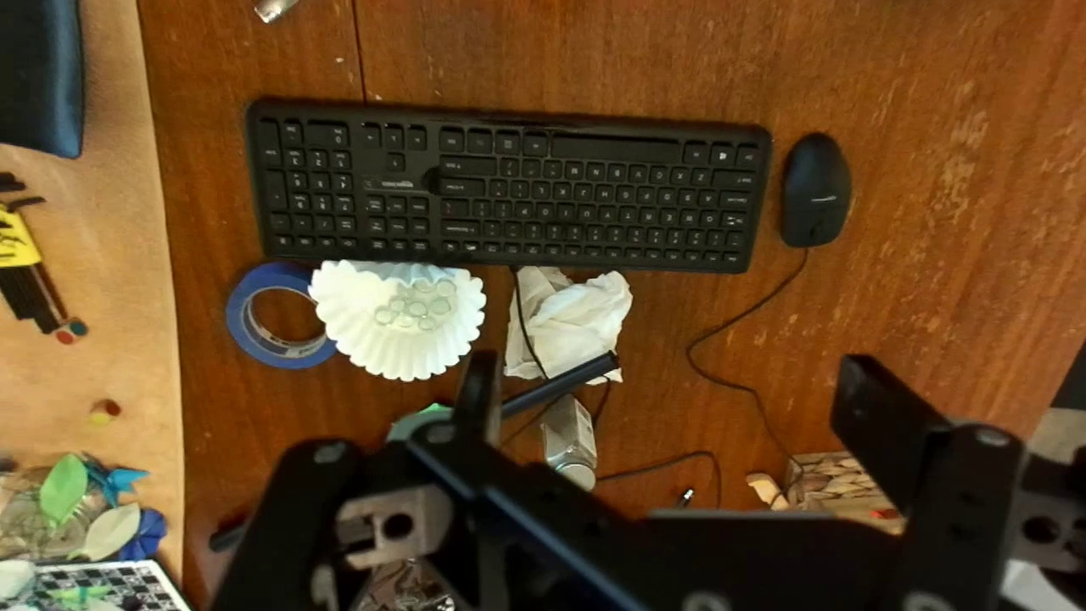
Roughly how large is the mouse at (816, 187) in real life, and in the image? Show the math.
Real span: about 10.5 cm
Edge pixels: (815, 245), (817, 132)
Apparent span = sqrt((817 - 815)^2 + (245 - 132)^2) = 113 px
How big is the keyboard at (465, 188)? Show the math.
Real span: about 45.7 cm
Edge pixels: (251, 177), (760, 204)
Apparent span = sqrt((760 - 251)^2 + (204 - 177)^2) = 510 px
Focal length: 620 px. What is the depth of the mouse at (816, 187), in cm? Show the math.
Depth = focal length * real span / apparent span = 620 * 10.5 / 113 = 57.6 cm
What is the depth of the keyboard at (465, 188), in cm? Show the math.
Depth = focal length * real span / apparent span = 620 * 45.7 / 510 = 55.6 cm
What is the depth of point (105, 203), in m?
0.554
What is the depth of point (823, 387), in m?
0.720
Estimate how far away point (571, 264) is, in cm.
58.9
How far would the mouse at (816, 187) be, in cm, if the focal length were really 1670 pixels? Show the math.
Depth = focal length * real span / apparent span = 1670 * 10.5 / 113 = 155.2 cm
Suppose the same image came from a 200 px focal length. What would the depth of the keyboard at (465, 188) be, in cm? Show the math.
Depth = focal length * real span / apparent span = 200 * 45.7 / 510 = 17.9 cm
